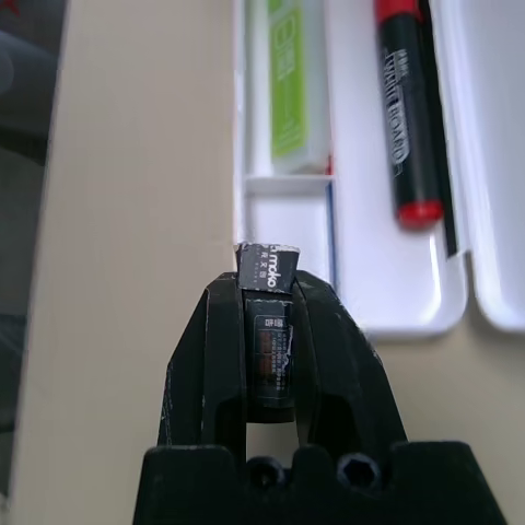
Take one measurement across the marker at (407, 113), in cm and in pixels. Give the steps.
Physical size ≈ 1.6 cm
Endpoints: (386, 116), (427, 111)
Size in pixels = √((427 − 386)² + (116 − 111)²) = 41 px
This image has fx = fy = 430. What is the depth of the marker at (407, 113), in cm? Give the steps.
Depth = focal length × physical size ÷ size in pixels = 430 × 1.6 ÷ 41 = 16.8 cm
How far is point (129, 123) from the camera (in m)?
0.19
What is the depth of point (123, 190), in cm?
18.5
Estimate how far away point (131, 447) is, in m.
0.16
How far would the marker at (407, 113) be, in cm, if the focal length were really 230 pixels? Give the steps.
Depth = focal length × physical size ÷ size in pixels = 230 × 1.6 ÷ 41 = 9.0 cm
